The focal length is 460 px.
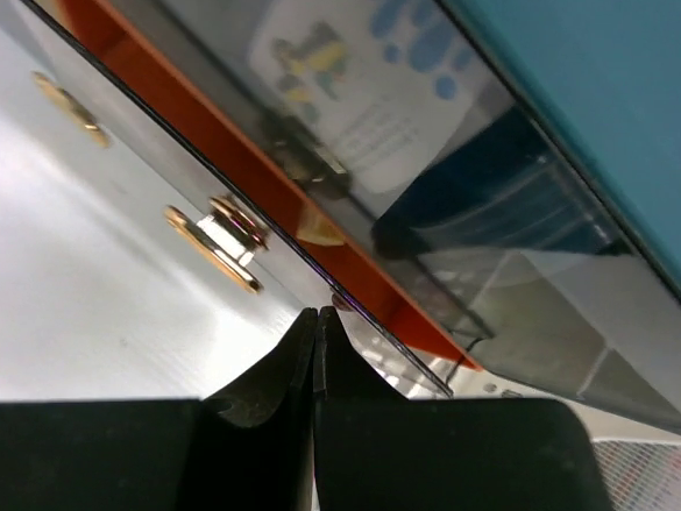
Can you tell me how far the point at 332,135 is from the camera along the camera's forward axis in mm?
87

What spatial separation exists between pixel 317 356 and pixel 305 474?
0.05 meters

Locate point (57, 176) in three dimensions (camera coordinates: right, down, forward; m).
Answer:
(-0.146, -0.041, 0.234)

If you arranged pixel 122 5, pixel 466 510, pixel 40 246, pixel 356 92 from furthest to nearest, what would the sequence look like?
pixel 40 246, pixel 122 5, pixel 356 92, pixel 466 510

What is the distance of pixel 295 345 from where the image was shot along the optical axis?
0.11 m

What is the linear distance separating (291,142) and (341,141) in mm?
17

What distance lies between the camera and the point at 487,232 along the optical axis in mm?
82

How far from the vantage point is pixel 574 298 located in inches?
3.12

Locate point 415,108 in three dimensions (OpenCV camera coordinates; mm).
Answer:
(11, -22, 68)

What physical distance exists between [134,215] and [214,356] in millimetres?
89

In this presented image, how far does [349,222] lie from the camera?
113 millimetres

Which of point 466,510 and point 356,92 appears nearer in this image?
point 466,510

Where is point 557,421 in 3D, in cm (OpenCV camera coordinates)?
(1.5, 1.2, 3.3)

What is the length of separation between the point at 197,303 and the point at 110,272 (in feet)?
0.16

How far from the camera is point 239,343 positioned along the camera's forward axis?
264mm

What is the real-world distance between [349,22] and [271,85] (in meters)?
0.03

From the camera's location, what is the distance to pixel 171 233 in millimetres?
253

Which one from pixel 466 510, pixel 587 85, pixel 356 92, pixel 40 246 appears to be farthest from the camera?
pixel 40 246

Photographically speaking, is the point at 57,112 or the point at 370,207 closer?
the point at 370,207

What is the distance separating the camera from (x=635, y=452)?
0.23 meters

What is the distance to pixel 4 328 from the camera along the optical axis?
224mm

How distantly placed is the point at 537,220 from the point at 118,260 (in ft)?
0.75
